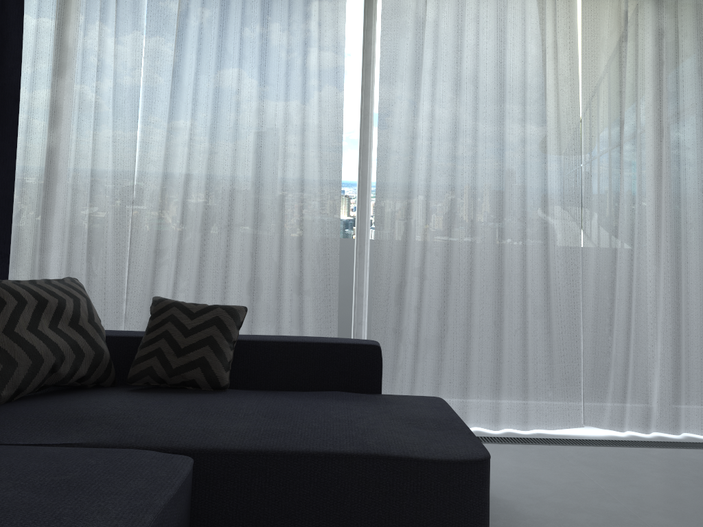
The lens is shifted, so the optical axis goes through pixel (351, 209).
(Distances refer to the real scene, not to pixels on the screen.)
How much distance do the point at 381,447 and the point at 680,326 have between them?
219 cm

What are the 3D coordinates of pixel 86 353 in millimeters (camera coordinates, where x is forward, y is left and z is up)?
(2311, 1008, -548)

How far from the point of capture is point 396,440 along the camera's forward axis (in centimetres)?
183

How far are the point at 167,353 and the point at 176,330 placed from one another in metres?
0.10

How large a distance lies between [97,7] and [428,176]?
205 centimetres

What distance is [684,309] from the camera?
3.26 m

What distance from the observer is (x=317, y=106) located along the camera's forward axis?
3.31m

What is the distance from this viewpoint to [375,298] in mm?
3179

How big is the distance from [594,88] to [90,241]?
2821mm

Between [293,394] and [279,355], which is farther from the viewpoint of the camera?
[279,355]

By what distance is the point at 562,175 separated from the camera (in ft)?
10.7

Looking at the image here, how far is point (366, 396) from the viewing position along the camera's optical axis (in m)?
2.37

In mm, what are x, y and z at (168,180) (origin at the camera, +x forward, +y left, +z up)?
(3208, 968, 151)

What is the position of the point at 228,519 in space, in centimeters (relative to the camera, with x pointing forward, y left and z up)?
(168, 34, -86)

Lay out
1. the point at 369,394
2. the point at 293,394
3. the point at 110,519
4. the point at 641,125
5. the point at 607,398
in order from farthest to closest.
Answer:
the point at 641,125 > the point at 607,398 > the point at 369,394 > the point at 293,394 > the point at 110,519

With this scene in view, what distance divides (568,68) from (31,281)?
9.27ft

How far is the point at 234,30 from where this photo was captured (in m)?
3.37

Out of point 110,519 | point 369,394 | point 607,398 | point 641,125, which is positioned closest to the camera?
point 110,519

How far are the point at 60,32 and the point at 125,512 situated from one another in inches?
110

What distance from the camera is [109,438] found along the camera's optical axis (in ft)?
5.67

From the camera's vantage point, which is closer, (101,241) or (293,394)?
(293,394)

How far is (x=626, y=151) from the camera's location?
3330 mm

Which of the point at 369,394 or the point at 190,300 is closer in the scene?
the point at 369,394
